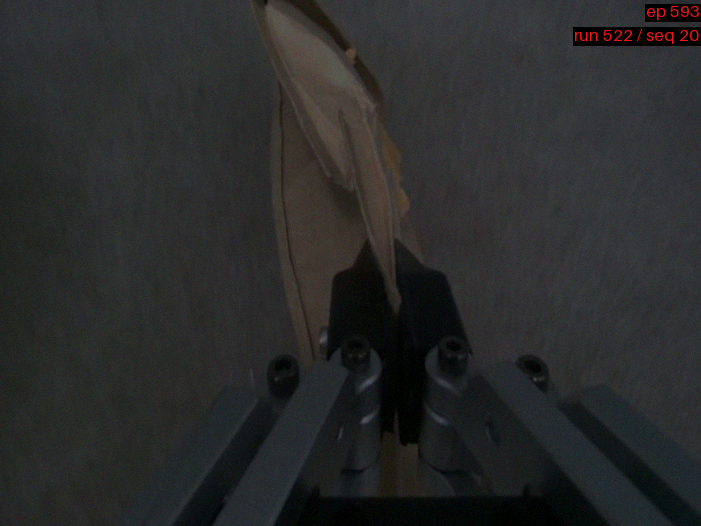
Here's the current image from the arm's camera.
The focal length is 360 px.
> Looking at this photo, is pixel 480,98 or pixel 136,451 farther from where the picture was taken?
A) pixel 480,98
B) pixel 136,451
A
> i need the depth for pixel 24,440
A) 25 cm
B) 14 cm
B
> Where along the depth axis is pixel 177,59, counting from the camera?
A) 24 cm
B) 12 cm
A
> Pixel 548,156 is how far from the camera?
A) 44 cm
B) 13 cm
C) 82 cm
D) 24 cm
D
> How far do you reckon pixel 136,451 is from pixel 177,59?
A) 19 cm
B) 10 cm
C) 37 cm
A
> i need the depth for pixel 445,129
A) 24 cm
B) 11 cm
A
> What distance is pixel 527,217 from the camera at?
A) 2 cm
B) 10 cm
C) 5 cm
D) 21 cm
D
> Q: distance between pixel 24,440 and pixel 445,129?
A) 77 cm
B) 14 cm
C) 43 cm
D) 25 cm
D
